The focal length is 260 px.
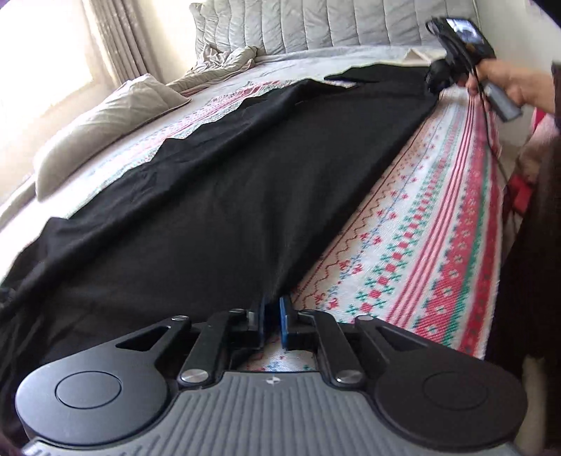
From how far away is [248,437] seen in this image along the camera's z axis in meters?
0.04

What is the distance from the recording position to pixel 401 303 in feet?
0.49

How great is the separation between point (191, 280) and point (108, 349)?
5.23 inches

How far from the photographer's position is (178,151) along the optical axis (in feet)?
1.28

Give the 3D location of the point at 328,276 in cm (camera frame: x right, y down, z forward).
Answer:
(3.8, 2.3, 18.0)

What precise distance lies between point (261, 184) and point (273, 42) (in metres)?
1.26

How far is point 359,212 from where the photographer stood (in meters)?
0.22

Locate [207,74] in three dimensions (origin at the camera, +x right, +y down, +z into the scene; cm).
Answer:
(-31.8, -80.1, 104.1)

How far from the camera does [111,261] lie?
236 millimetres

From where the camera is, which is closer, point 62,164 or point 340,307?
point 340,307

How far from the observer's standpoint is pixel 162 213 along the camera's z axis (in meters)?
0.27

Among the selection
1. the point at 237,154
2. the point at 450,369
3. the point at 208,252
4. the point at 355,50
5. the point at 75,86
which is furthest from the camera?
the point at 75,86

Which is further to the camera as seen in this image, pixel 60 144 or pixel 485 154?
pixel 60 144

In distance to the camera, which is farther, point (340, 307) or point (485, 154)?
point (485, 154)

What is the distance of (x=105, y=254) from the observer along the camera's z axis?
0.24 m

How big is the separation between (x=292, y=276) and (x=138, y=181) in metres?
0.30

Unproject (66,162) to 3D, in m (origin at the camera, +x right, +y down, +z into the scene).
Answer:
(-0.693, -0.268, 0.641)

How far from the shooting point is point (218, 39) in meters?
1.26

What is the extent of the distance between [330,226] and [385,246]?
1.85 inches

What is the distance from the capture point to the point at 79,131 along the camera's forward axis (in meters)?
0.65

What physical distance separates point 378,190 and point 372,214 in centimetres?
3.7

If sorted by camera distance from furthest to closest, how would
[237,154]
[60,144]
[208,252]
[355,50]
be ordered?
[355,50] > [60,144] > [237,154] > [208,252]

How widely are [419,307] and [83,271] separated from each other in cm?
31.4
